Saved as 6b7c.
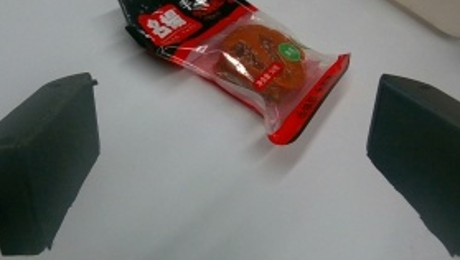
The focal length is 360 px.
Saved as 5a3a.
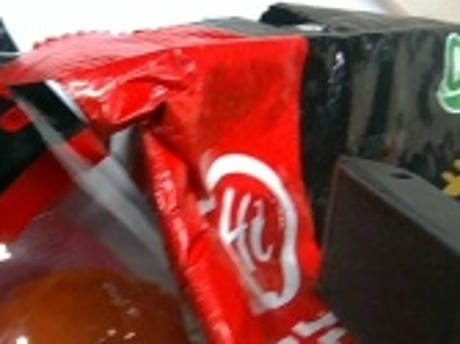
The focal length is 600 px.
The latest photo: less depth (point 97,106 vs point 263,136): point 97,106
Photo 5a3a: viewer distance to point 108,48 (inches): 3.5
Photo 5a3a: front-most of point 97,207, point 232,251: point 232,251
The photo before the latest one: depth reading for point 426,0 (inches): 13.3
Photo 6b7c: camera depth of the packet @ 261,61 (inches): 9.1
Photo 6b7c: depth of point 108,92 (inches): 8.4
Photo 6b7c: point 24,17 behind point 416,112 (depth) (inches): 5.7
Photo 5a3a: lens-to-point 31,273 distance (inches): 4.2
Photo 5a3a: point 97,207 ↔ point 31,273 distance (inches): 0.8
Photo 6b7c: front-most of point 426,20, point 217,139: point 217,139
